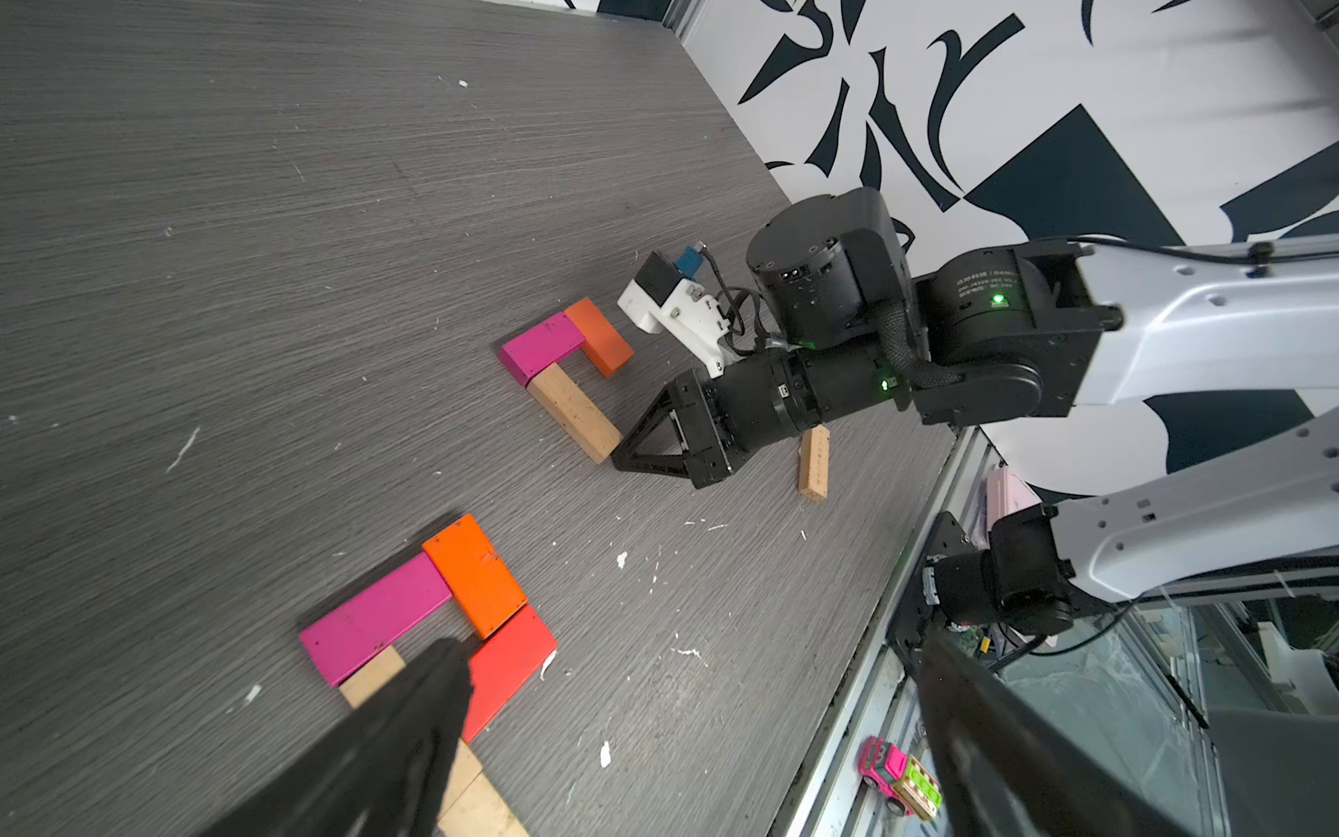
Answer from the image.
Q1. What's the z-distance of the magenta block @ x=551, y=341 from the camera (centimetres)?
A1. 35.7 cm.

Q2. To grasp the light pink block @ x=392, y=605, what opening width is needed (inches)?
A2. 1.1 in.

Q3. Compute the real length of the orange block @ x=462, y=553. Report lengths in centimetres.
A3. 5.9 cm.

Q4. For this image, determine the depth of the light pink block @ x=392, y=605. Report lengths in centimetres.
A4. 24.0 cm.

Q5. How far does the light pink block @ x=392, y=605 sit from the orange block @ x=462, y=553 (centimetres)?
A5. 3.9 cm.

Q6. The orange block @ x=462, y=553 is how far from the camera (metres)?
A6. 0.266 m.

